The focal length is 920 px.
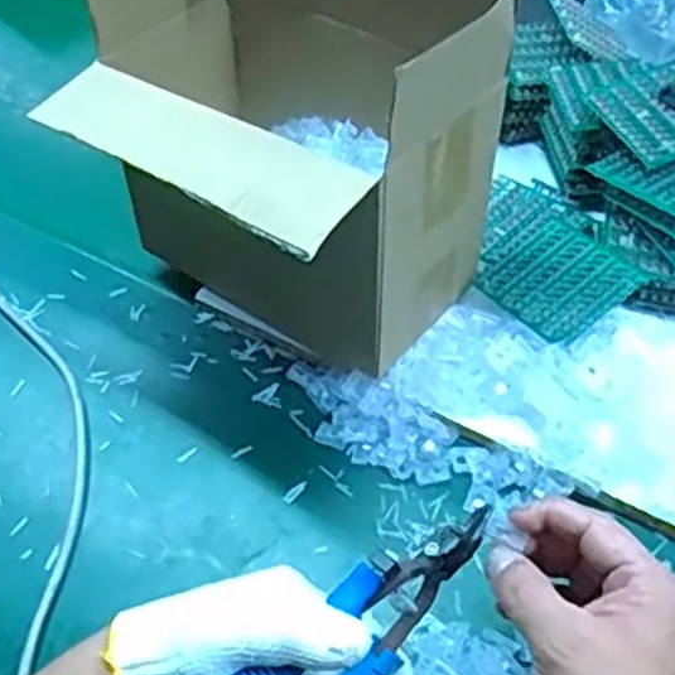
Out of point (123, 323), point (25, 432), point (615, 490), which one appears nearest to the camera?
point (615, 490)

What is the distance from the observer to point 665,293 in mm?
640

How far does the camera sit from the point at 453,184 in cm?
56.8

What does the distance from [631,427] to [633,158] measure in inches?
8.19

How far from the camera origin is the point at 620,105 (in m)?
0.683

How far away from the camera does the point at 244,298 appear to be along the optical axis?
0.682m

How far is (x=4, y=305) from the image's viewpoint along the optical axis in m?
0.684

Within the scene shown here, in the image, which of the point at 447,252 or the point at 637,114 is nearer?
the point at 447,252

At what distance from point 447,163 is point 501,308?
133 mm

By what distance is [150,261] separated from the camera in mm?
713

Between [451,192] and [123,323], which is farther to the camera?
[123,323]

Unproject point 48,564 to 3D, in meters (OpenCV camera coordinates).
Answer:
(-0.175, 0.138, 0.554)

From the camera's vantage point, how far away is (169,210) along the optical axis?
686 millimetres

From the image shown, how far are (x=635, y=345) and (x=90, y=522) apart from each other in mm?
367

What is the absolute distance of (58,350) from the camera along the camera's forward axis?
663 millimetres

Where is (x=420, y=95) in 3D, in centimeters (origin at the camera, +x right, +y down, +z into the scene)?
(4.4, -12.8, 48.2)

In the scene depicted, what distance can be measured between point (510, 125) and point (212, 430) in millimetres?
369

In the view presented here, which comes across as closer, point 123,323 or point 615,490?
point 615,490

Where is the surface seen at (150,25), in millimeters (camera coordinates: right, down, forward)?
(-126, -211, 610)

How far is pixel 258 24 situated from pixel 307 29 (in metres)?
0.039

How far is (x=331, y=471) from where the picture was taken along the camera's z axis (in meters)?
0.593

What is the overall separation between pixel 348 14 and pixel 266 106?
108 mm

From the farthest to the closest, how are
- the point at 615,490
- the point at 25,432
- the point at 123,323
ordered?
the point at 123,323 → the point at 25,432 → the point at 615,490
